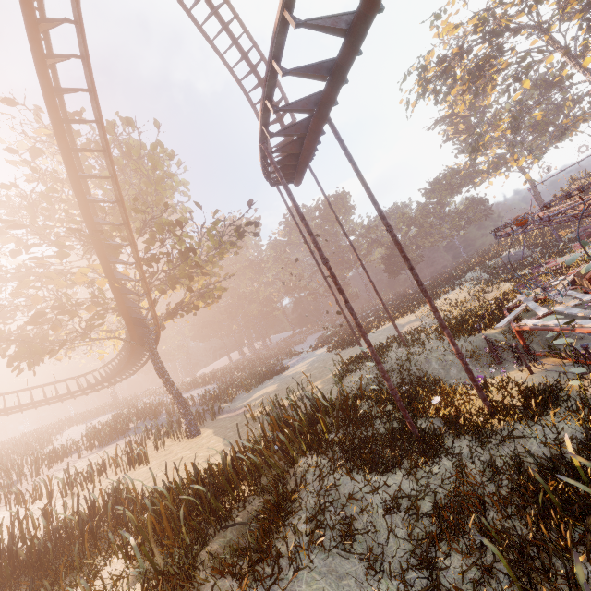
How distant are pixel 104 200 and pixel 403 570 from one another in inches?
549

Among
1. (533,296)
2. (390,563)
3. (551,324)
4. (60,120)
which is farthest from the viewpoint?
(533,296)

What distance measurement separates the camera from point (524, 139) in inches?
2088

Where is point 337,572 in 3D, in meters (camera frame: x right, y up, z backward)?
(0.69, -4.57, -4.87)

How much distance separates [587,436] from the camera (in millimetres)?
5562

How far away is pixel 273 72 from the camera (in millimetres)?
6344

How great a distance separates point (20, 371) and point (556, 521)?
22030mm

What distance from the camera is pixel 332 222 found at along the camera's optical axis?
217 feet

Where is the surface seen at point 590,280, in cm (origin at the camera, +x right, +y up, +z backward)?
(1192, 62, -1194)

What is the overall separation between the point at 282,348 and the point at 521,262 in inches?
1537

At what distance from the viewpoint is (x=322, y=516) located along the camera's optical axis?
5.86 metres

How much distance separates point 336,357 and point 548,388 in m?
15.5

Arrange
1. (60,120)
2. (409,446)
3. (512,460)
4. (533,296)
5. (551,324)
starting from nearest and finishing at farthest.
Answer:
(512,460), (409,446), (551,324), (60,120), (533,296)

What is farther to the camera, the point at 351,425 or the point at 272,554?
the point at 351,425

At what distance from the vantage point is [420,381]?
11.7 metres

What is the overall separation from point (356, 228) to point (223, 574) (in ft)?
239

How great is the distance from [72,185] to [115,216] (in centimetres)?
537

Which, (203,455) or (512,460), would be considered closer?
(512,460)

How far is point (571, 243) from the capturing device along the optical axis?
2689cm

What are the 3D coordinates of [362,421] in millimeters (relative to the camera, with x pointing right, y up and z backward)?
(1995, -3756, -8805)

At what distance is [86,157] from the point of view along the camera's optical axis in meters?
16.0

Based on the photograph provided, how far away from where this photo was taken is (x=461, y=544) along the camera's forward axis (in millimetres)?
5094
